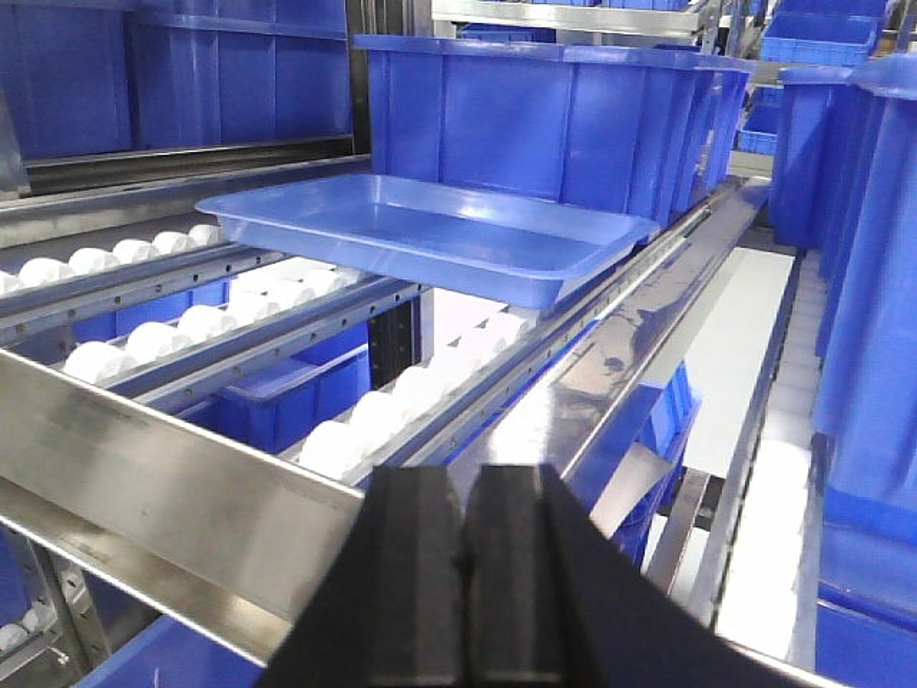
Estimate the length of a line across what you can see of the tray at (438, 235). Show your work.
Actual size: about 32.8 cm
Endpoints: (213, 196), (608, 266)
Apparent size = sqrt((608 - 213)^2 + (266 - 196)^2) = 401 px
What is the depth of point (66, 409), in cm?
28.6
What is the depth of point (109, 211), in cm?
60.2
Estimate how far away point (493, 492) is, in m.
0.101
